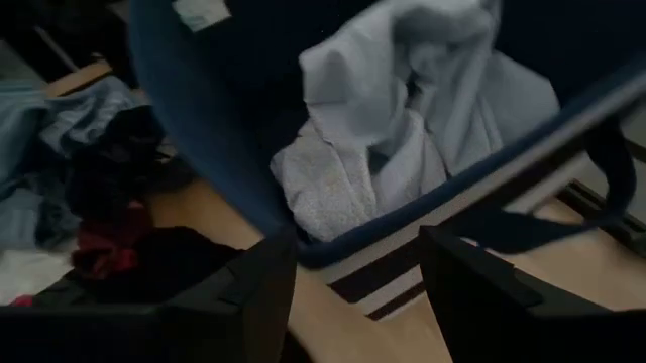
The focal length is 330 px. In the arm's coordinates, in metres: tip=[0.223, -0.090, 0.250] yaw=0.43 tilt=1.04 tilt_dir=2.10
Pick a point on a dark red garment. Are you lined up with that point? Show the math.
Dark red garment: pixel (104, 256)
Spot straight below the gripper: (355, 239)
Error right in the picture: about -0.283 m
Error up in the picture: about 0.102 m (measured parallel to the ground, though from here the point appears below the landing spot)
Picture right, in the arm's axes = (cos(yaw), sin(yaw)) = (cos(0.43), sin(0.43)) = (0.909, 0.417)
Picture up, in the arm's axes = (-sin(yaw), cos(yaw)) = (-0.417, 0.909)
Move = error right * picture right + error up * picture up = -0.283 * (0.909, 0.417) + 0.102 * (-0.417, 0.909) = (-0.300, -0.025) m
Target = tip + move = (0.223, -0.090) + (-0.300, -0.025) = (-0.077, -0.115) m
Distance to move = sqrt((-0.300)^2 + (-0.025)^2) = 0.301 m
Lined up (within 0.02 m)? 0.301 >= 0.02, so no
